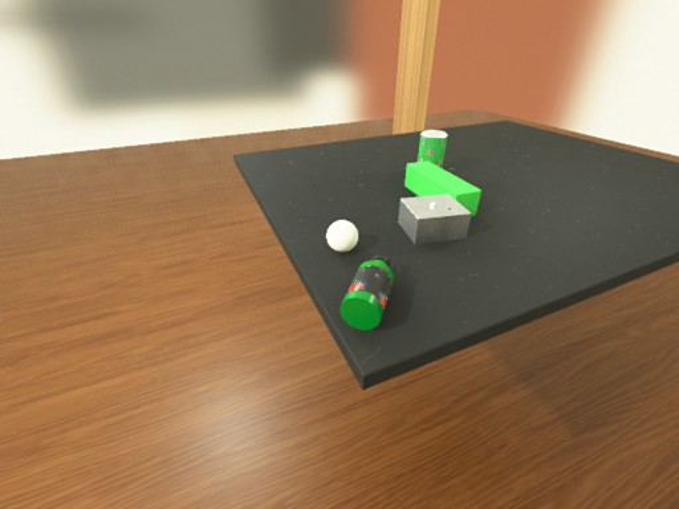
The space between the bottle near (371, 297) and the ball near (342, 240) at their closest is 6.2 cm.
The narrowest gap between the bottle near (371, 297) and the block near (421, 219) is 12.0 cm.
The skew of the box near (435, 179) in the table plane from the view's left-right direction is 71 degrees.
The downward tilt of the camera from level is 33 degrees.
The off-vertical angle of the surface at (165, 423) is 90 degrees.
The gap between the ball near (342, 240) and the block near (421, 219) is 11.0 cm.
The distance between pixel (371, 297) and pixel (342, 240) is 17.4 cm.
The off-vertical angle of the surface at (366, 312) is 0 degrees.
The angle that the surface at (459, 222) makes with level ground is 89 degrees.
